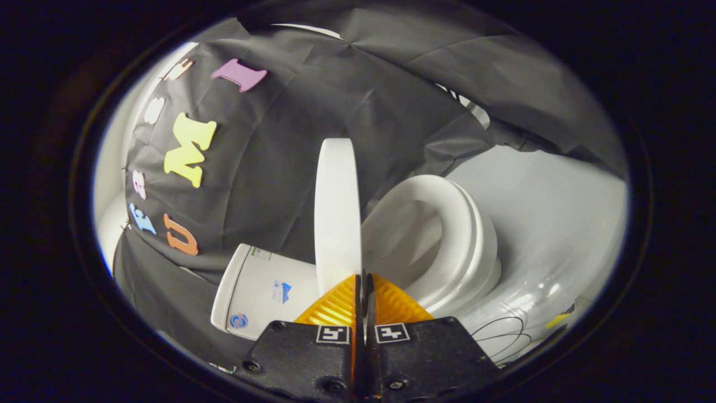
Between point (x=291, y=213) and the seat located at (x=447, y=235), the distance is 89.2 centimetres.
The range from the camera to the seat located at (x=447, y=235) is 25.7 centimetres.
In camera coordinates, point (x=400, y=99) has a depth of 71.6 centimetres.
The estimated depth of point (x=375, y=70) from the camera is 59.5 centimetres.
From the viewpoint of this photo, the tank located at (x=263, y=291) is 38.4 centimetres away.
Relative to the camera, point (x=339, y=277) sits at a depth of 13.1 centimetres.
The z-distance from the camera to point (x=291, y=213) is 96.7 centimetres.
